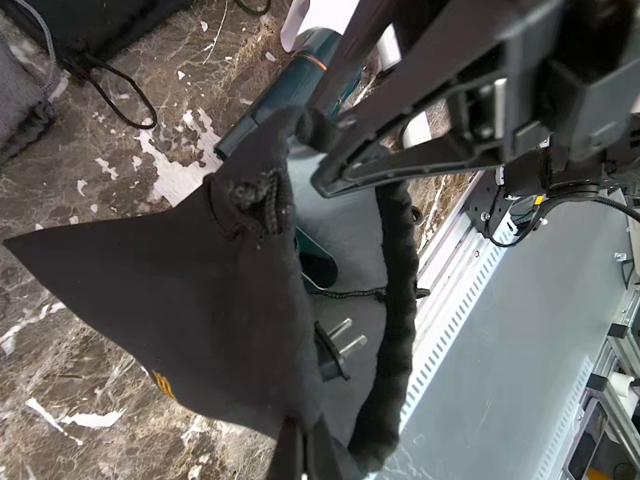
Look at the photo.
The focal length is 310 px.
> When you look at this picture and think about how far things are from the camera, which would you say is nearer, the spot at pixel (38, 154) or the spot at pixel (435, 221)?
The spot at pixel (38, 154)
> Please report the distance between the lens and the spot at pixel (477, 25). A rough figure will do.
9cm
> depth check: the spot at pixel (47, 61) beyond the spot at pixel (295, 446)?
Yes
